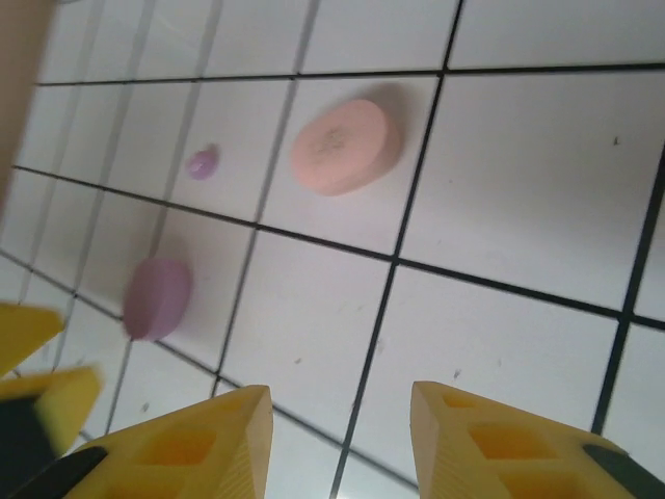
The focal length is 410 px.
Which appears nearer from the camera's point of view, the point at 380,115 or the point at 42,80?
the point at 380,115

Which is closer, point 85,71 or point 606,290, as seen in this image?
point 606,290

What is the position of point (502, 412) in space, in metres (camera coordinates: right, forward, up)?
(0.031, 0.074, -0.029)

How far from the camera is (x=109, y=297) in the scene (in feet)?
1.12

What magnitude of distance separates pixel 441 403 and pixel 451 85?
177mm

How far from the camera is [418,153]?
8.34 inches

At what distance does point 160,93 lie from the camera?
1.130ft

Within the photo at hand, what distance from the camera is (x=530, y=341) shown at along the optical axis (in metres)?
0.17

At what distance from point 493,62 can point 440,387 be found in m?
0.17

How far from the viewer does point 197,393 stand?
0.27 metres

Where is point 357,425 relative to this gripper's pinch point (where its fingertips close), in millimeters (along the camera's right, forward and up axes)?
(11, 116, -53)

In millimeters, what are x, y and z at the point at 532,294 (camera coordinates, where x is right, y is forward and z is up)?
(86, 175, -17)

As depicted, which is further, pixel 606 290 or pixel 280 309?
pixel 280 309

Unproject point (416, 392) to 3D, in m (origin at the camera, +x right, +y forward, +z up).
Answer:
(0.018, 0.085, -0.029)

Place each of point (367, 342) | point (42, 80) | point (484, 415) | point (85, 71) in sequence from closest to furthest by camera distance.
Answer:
1. point (484, 415)
2. point (367, 342)
3. point (85, 71)
4. point (42, 80)

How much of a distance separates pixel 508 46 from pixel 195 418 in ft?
0.68

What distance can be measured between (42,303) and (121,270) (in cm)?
13.5

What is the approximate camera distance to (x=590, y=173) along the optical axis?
169 mm

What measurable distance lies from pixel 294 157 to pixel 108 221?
0.22m

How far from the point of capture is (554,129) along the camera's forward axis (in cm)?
17.9

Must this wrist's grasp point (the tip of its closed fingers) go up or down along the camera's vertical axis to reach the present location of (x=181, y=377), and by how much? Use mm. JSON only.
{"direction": "down", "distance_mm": 51}

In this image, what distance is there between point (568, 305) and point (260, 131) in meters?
0.21

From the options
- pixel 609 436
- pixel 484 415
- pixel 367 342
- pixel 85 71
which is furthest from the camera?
pixel 85 71

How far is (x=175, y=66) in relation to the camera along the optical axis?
0.34 meters

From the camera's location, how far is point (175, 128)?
326mm

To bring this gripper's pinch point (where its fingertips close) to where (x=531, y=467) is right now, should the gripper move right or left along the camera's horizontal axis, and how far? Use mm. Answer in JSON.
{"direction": "right", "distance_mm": 26}

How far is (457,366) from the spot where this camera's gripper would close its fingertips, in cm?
11.0
